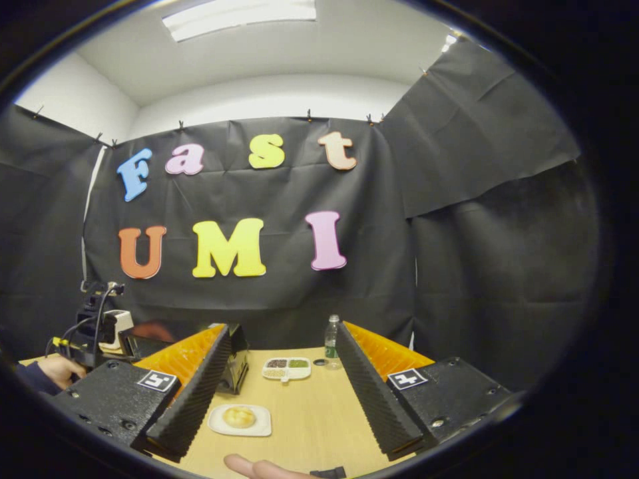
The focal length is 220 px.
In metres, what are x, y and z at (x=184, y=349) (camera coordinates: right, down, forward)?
(-0.077, 0.075, 0.090)

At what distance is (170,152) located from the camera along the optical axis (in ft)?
3.03

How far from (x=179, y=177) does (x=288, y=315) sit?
39.60 inches

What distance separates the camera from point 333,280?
3.236ft

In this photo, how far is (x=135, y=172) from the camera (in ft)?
2.78

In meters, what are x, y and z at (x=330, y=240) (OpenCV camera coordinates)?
(0.053, 0.005, 1.010)

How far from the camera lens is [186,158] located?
946 mm

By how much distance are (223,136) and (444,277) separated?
1.41 m

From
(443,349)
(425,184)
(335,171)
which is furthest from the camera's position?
(335,171)

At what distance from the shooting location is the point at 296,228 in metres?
1.01

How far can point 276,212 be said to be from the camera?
3.337ft

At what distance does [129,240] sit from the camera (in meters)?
0.81

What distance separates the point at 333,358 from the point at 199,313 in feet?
2.20

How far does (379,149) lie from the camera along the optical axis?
115.0 centimetres

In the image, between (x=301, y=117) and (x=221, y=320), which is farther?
(x=301, y=117)

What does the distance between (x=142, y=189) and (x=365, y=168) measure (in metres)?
1.26

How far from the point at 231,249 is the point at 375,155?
992 mm

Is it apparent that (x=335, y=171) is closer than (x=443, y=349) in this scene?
No

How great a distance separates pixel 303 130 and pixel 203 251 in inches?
38.16

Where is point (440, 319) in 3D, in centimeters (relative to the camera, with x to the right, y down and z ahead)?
(56.8, 39.2, 78.8)

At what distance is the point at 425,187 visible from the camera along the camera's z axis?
0.90m

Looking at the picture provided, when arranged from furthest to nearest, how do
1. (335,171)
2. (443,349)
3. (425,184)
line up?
(335,171), (425,184), (443,349)

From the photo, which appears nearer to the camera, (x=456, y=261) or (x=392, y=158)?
(x=456, y=261)
